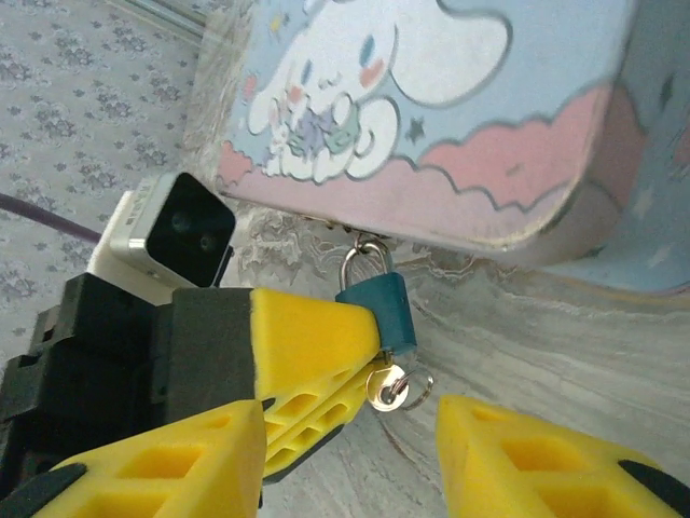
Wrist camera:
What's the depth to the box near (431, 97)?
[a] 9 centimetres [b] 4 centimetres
[a] 9 centimetres

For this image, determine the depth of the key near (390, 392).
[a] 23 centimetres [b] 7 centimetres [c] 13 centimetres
[c] 13 centimetres

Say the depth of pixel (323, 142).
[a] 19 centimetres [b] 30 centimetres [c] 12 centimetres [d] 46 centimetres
[c] 12 centimetres

